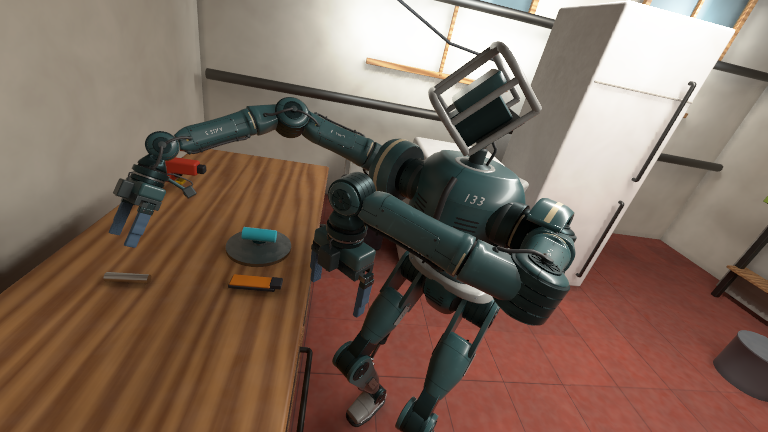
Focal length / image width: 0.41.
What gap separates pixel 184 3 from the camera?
2.252 metres

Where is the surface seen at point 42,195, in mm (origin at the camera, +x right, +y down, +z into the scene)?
(-1376, -83, 1335)

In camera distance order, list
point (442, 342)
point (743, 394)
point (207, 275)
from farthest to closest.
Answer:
point (743, 394)
point (442, 342)
point (207, 275)

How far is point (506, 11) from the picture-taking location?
2.467 m

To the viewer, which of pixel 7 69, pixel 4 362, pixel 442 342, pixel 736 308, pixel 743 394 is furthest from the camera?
pixel 736 308

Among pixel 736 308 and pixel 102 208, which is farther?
pixel 736 308

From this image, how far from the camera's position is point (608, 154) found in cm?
211.0

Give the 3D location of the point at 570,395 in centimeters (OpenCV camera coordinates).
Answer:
(98.4, 94.7, 174.9)

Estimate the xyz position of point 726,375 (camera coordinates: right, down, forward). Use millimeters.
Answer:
(2141, 997, 2071)

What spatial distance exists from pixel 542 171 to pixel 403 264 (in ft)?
4.965

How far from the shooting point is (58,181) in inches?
55.30

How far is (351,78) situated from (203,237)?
2179 mm

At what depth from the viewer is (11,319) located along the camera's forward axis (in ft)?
2.099

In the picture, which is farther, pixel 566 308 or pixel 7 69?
pixel 566 308

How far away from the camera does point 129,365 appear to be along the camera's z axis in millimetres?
607

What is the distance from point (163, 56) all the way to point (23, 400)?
2.178 meters

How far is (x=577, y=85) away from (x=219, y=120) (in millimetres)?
2040

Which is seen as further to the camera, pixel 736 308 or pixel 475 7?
pixel 736 308

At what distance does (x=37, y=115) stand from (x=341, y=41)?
1954 mm

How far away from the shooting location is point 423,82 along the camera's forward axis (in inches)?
111.32

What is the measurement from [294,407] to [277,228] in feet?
2.797

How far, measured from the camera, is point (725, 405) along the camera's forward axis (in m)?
1.892

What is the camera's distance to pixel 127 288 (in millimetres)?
757
